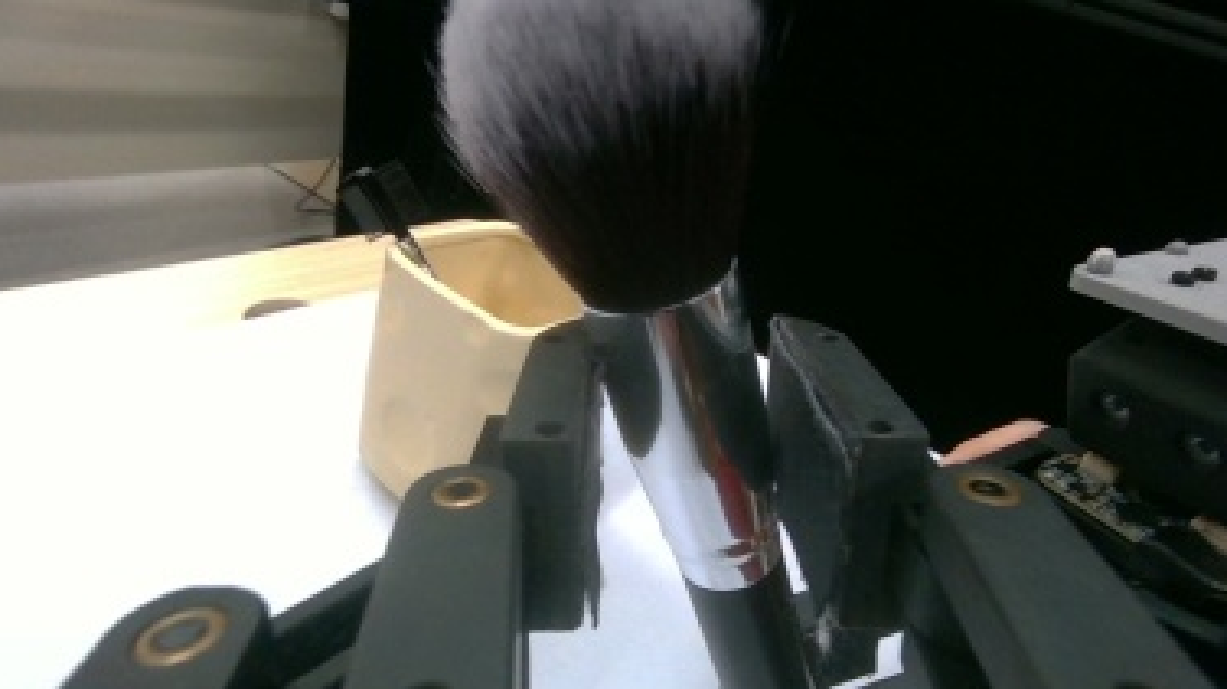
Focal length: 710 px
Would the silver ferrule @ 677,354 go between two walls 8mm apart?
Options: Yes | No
No
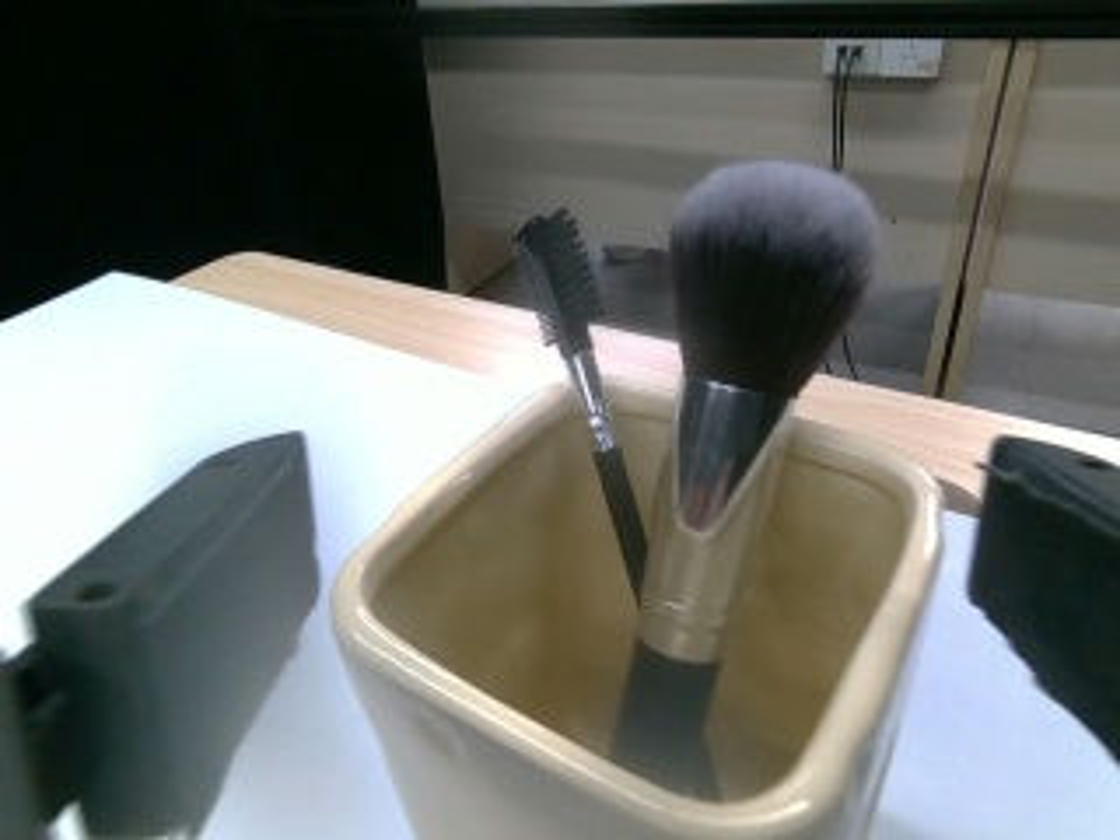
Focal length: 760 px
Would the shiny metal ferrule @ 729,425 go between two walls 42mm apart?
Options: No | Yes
Yes
